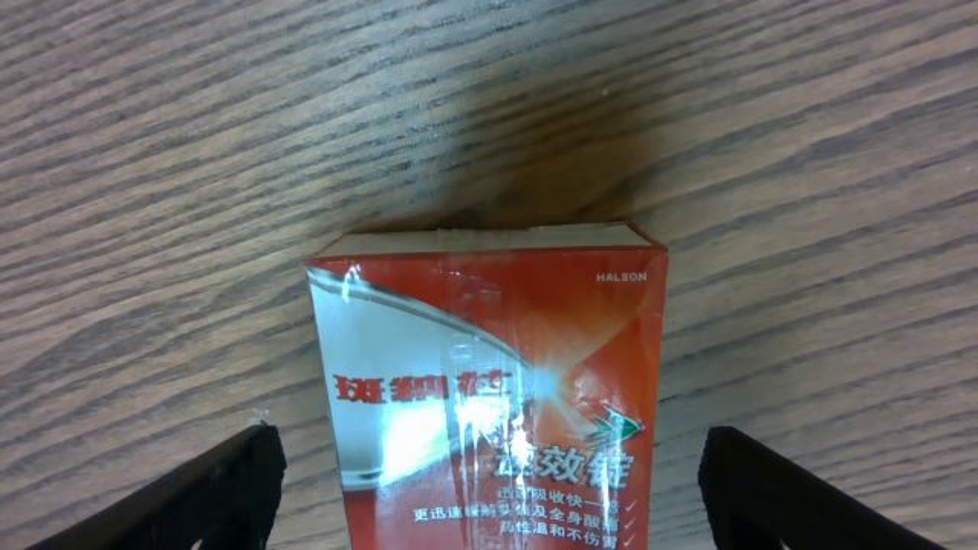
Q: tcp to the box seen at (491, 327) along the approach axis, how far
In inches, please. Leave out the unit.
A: 0.4
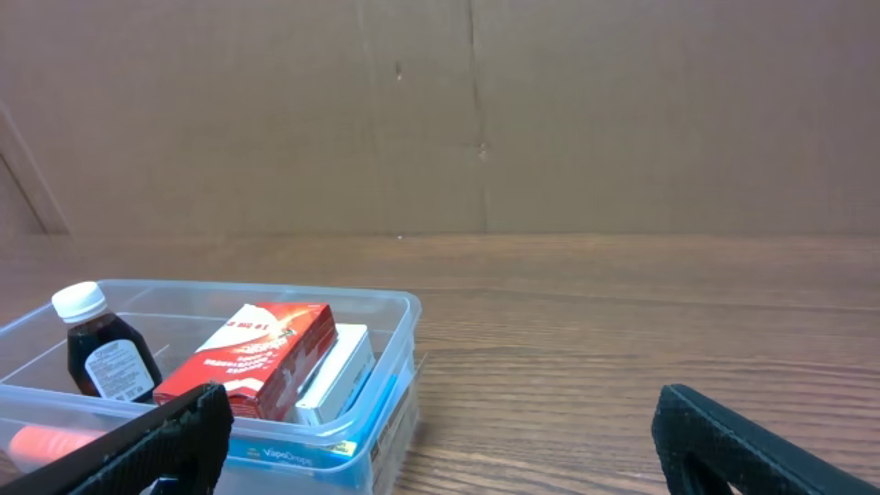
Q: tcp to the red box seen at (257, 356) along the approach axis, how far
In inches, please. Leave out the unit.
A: 5.5
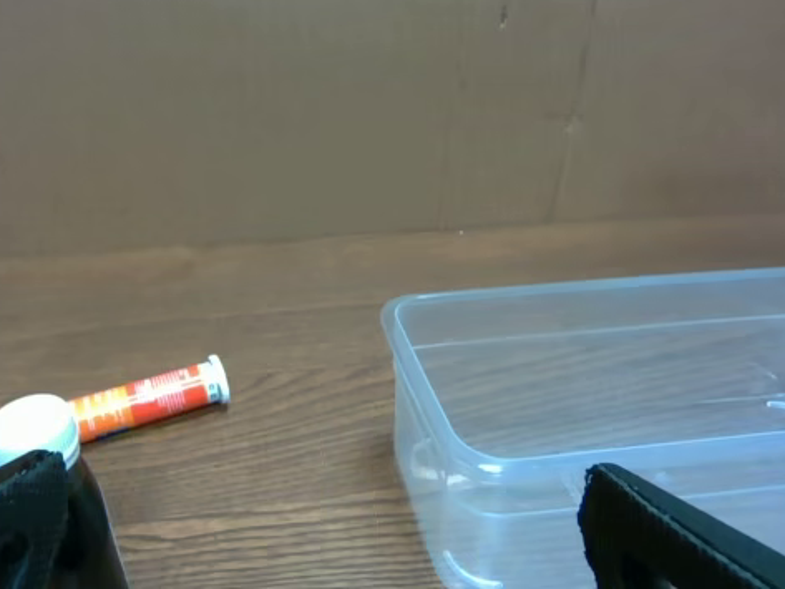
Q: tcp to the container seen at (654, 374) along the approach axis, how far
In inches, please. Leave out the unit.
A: 8.9
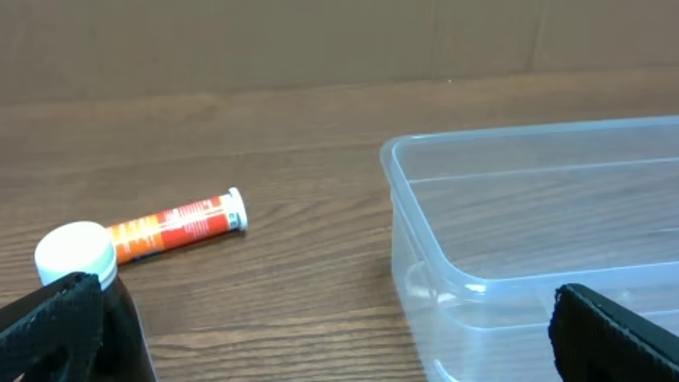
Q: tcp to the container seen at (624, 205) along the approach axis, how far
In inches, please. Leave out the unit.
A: 8.9
